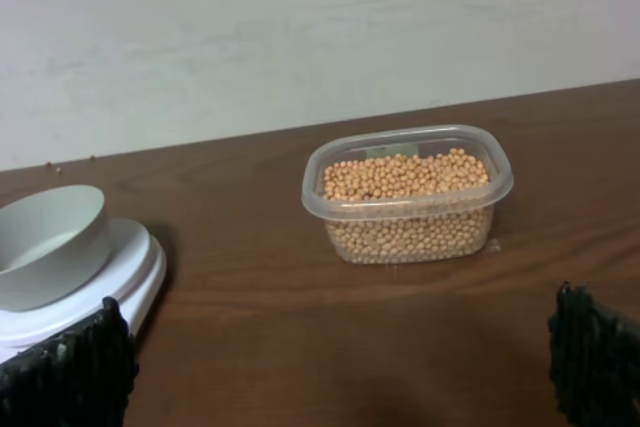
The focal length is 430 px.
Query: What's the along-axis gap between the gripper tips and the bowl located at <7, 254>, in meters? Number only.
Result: 0.233
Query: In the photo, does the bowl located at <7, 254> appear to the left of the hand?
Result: Yes
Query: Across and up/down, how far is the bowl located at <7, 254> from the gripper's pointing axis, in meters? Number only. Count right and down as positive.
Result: -0.280, 0.131
